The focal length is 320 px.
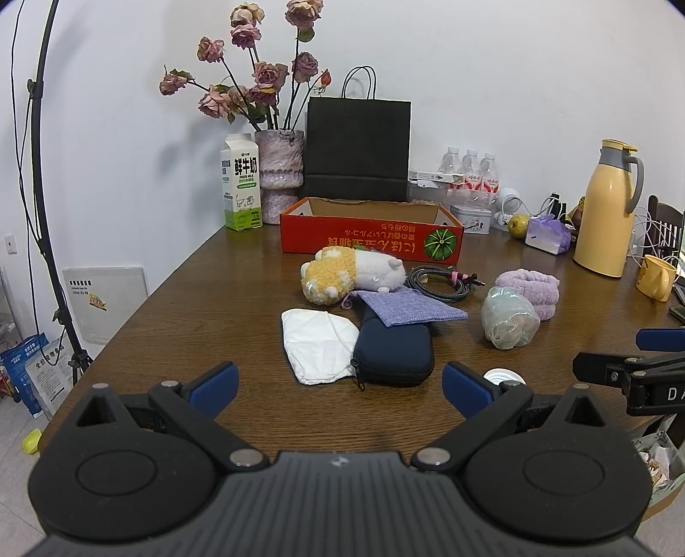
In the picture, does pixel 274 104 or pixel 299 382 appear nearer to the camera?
pixel 299 382

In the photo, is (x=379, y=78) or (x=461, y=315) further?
(x=379, y=78)

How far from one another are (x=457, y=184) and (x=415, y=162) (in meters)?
0.167

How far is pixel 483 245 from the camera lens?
2.284ft

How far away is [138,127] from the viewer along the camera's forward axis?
0.753 meters

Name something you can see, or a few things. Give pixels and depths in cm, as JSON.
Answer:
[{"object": "milk carton", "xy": [241, 184], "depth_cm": 70.2}, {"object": "purple cloth pouch", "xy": [413, 307], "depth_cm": 32.7}, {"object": "black paper bag", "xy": [358, 148], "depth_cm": 73.3}]

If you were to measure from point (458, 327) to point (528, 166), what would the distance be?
821mm

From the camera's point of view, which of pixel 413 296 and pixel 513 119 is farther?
pixel 513 119

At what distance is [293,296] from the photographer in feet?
1.388

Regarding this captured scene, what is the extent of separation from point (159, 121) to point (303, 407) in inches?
36.86

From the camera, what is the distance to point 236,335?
33.3 cm

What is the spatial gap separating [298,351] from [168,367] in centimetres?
13.2

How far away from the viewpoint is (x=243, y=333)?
13.30 inches

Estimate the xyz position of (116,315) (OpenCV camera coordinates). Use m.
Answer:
(-0.846, 0.115, 0.988)

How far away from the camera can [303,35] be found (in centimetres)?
49.9

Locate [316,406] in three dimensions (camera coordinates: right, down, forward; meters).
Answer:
(-0.020, 0.097, 0.244)

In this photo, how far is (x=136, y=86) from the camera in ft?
2.283

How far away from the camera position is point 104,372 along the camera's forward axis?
25.1cm
